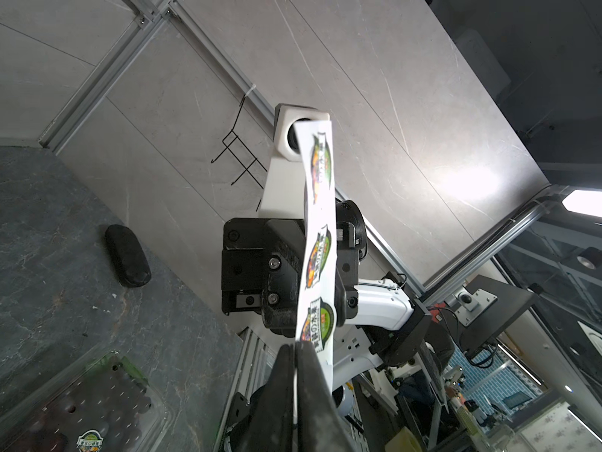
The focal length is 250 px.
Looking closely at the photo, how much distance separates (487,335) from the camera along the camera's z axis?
2.082 ft

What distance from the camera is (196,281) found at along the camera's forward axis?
77.3 cm

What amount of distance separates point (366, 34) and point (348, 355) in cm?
70.4

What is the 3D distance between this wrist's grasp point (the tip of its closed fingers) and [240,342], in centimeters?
70.8

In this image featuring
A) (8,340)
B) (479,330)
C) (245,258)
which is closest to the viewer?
(245,258)

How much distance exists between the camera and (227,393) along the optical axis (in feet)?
1.917

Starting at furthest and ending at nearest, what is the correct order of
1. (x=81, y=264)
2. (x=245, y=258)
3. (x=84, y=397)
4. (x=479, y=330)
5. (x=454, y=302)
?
(x=454, y=302) → (x=479, y=330) → (x=81, y=264) → (x=84, y=397) → (x=245, y=258)

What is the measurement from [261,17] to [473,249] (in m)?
0.839

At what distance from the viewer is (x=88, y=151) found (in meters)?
0.684

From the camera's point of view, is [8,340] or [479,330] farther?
[479,330]

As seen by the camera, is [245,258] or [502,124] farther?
[502,124]

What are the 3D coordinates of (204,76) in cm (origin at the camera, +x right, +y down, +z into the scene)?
(-25.8, -37.4, 65.4)

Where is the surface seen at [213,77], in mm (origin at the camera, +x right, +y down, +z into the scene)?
(-235, -372, 655)

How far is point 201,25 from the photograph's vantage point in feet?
2.027

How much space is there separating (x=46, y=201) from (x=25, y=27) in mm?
304

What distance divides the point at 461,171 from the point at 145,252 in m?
0.887

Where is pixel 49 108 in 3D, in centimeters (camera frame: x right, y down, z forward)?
(-61.4, -26.8, 59.1)

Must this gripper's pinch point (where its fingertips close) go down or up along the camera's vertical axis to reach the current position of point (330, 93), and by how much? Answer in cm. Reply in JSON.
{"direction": "up", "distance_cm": 38.2}

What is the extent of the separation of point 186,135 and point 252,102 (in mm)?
205

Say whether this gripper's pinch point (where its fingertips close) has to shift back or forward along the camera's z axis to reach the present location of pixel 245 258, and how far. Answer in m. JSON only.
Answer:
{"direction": "forward", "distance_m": 0.078}

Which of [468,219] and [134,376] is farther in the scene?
[468,219]

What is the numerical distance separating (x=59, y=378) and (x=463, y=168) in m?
0.915

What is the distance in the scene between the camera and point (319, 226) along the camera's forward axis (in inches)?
4.04

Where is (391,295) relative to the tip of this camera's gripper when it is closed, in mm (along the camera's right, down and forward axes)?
(138, 51, 293)

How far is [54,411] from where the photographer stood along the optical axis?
0.284 m

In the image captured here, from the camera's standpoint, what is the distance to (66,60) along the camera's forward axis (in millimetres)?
535

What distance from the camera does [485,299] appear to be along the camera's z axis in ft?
2.420
